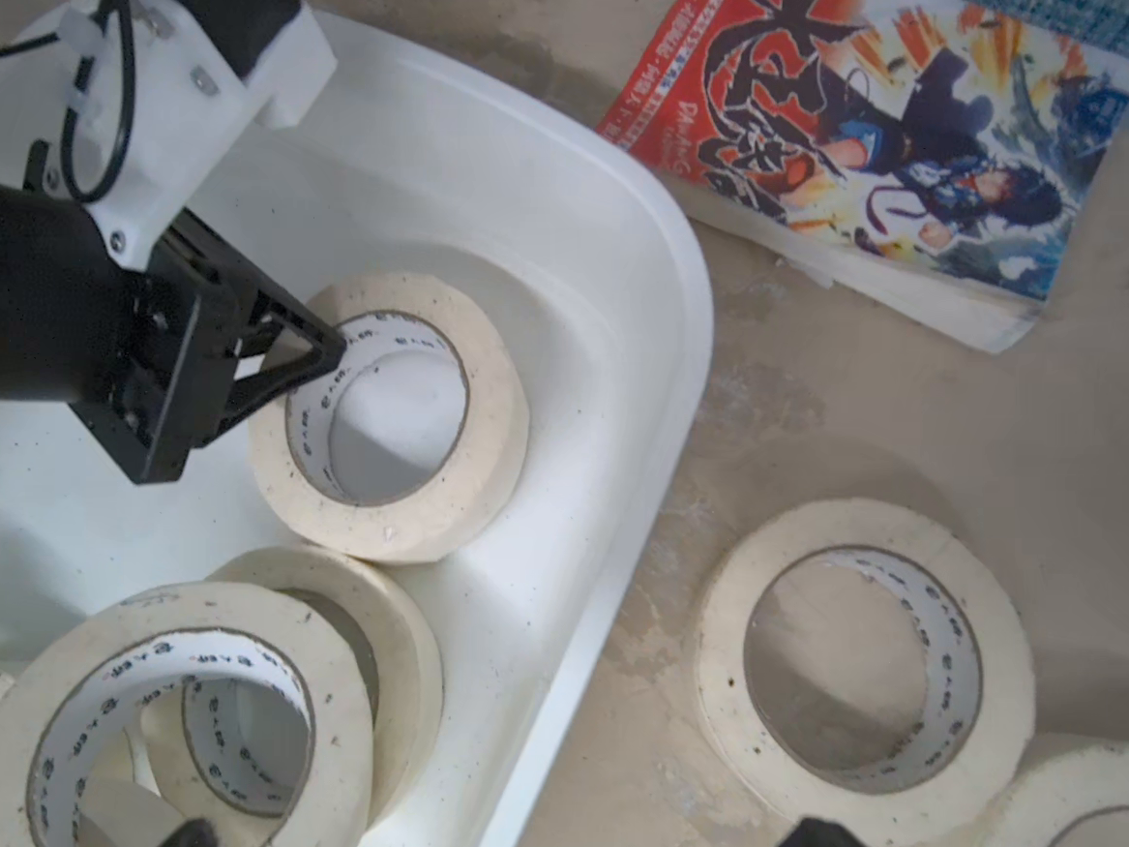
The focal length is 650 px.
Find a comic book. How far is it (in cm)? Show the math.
Position in the image: (886, 108)
Edge pixels: (655, 33), (1077, 215)
Apparent span = √((1077 - 655)² + (215 - 33)²) = 460 px
Actual span ≈ 20.5 cm
Distance = focal length × actual span / apparent span = 650 × 20.5 / 460 = 29.0 cm
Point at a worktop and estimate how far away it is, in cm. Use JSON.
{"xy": [900, 403], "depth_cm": 29.0}
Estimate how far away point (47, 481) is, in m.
0.336
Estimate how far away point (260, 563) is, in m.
0.276
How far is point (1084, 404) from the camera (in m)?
0.280
